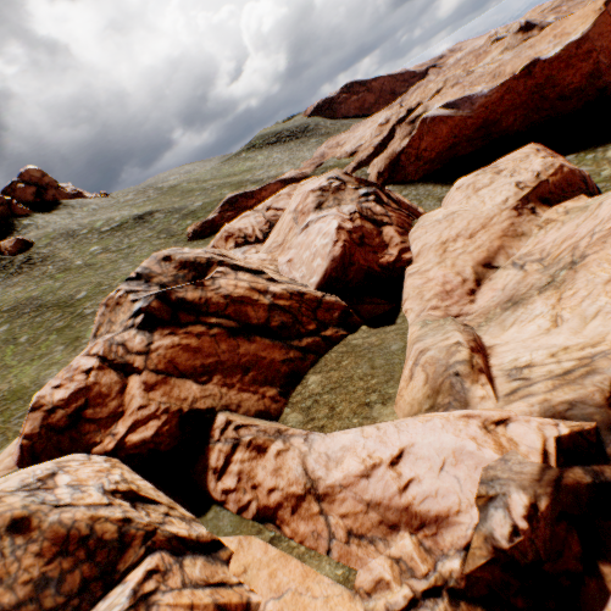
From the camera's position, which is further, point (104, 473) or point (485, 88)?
point (485, 88)

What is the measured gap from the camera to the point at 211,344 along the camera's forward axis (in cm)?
1921

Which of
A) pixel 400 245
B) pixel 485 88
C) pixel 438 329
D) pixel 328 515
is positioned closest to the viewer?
pixel 328 515

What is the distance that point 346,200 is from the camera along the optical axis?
29152mm

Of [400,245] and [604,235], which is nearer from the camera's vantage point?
[604,235]

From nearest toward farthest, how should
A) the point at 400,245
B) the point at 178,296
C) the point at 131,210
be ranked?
the point at 178,296 → the point at 400,245 → the point at 131,210

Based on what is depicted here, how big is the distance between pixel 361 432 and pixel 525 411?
5661 mm

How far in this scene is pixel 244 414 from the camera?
17.5 m

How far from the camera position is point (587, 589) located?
8.79m

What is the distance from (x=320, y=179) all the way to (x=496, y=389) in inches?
950

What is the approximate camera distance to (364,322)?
73.9 ft

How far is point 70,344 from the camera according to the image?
3058cm

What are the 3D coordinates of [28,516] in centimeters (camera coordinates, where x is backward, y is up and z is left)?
(-1060, -580, 757)

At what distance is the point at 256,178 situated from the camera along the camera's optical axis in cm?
5974

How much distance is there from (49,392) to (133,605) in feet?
37.0

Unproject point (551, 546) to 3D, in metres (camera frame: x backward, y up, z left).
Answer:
(-9.33, -6.14, -6.27)

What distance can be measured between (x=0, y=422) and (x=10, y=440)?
2.39 metres

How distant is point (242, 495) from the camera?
14.6 meters

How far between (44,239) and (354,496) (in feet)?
188

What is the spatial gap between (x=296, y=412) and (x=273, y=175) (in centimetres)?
4789

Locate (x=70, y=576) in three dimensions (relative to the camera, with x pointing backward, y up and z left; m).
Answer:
(-9.99, -7.11, 6.16)

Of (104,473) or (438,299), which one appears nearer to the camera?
(104,473)

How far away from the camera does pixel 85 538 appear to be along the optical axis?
1071 cm
